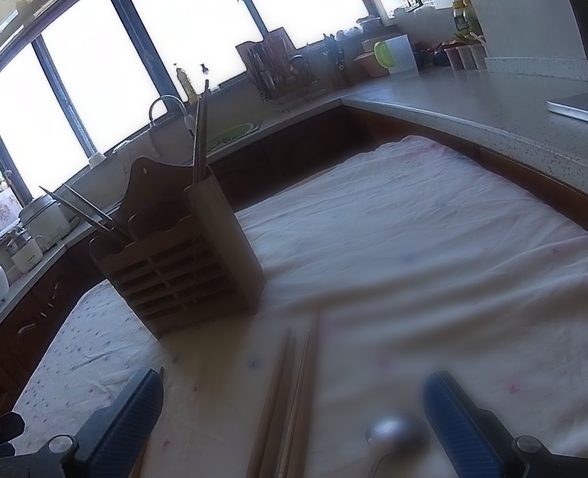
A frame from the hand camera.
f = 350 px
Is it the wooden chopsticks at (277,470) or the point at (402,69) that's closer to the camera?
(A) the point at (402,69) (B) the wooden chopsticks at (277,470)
B
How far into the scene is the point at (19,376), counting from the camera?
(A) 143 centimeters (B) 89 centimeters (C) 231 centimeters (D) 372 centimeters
B
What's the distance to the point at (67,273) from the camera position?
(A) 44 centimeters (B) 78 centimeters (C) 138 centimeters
C
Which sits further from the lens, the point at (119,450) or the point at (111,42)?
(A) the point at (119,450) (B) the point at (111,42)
B
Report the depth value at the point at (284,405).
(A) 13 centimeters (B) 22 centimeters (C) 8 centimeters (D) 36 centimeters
B
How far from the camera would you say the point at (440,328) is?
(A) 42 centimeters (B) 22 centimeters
B
